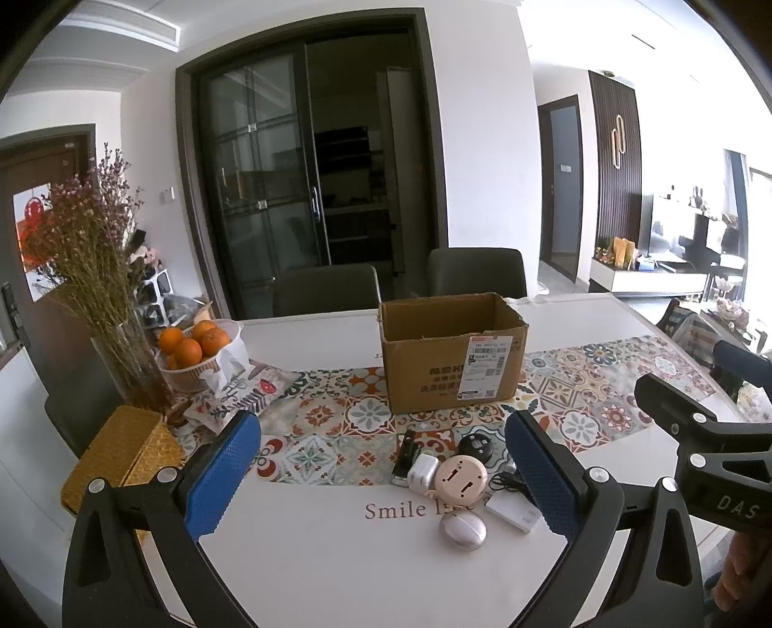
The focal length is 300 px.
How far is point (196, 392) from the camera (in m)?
0.58
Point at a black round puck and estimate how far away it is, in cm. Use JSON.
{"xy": [474, 446], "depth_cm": 39.8}
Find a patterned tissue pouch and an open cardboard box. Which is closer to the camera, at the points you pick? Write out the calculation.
Patterned tissue pouch: at (241, 392), depth ≈ 50.2 cm
Open cardboard box: at (450, 355), depth ≈ 44.4 cm
Depths: 44.4 < 50.2
Closer to the camera: open cardboard box
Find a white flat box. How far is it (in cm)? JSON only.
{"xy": [512, 512], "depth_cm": 30.0}
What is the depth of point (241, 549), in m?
0.29
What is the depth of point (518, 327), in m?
0.43
